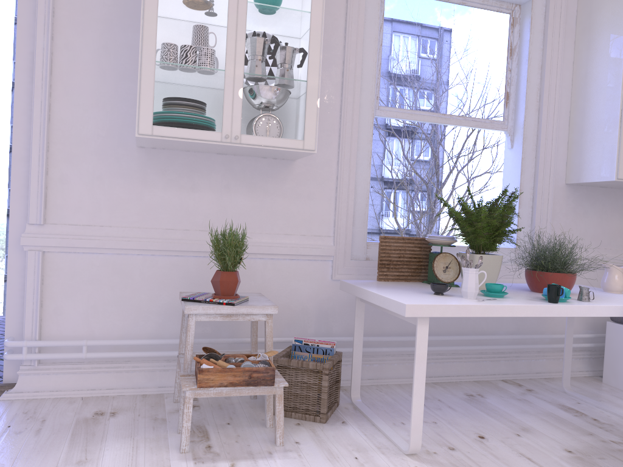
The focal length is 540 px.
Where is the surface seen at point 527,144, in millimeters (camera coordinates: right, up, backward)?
(1364, 564, -3412)

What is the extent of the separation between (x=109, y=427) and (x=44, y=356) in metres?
0.56

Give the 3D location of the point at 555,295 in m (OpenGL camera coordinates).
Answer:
(1.03, -0.26, -2.28)

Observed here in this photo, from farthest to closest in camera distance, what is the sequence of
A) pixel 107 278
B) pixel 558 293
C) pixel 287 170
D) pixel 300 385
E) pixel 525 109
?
pixel 525 109 > pixel 287 170 > pixel 107 278 > pixel 300 385 > pixel 558 293

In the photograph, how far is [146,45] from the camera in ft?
7.61

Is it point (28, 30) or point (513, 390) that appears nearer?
point (28, 30)

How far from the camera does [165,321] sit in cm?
278

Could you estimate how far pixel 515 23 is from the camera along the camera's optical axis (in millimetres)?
3461

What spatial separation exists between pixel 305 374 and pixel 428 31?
2.19 m

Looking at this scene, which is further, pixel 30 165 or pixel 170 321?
pixel 170 321

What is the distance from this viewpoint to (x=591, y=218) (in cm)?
354

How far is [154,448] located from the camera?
2.09 meters

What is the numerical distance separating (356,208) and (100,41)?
1580 mm

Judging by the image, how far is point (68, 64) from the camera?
2.59 meters

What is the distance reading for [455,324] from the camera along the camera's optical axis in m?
3.28

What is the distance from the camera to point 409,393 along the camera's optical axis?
2936 millimetres

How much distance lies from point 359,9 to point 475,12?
0.87m

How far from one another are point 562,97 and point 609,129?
16.1 inches

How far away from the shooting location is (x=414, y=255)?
2.83 metres

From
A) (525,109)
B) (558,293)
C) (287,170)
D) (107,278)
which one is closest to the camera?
(558,293)

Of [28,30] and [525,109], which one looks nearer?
[28,30]

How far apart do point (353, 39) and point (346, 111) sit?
1.32 feet

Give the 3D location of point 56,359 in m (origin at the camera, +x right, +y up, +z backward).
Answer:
(-1.25, -0.62, -2.64)
